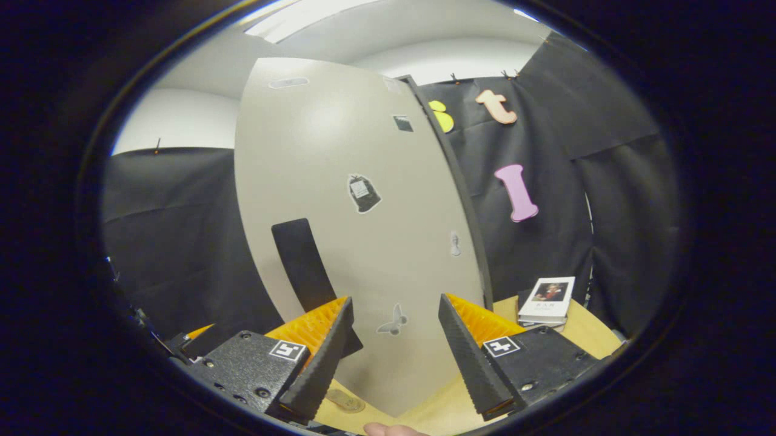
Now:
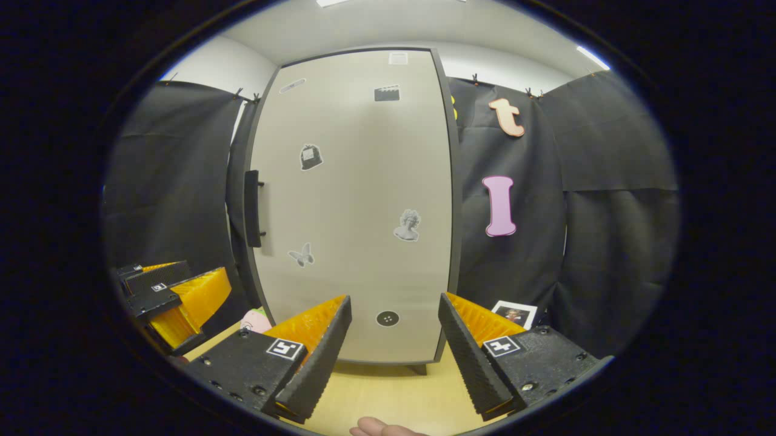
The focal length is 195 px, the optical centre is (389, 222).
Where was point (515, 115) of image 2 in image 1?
[503, 102]
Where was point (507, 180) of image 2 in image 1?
[516, 167]
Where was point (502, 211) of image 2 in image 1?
[521, 196]
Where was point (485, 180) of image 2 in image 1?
[497, 173]
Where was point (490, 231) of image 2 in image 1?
[514, 218]
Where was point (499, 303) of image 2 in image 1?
[540, 280]
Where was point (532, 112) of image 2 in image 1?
[517, 94]
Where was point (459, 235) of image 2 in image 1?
[481, 237]
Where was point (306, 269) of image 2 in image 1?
[376, 288]
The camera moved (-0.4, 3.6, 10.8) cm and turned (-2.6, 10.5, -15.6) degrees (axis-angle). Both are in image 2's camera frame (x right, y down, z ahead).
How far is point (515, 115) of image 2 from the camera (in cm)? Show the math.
Match in image 1: (503, 102)
Lens distortion: too large to triangulate
Estimated depth ≈ 77.4 cm
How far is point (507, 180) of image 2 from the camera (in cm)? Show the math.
Match in image 1: (516, 167)
Lens distortion: too large to triangulate
Estimated depth ≈ 79.3 cm
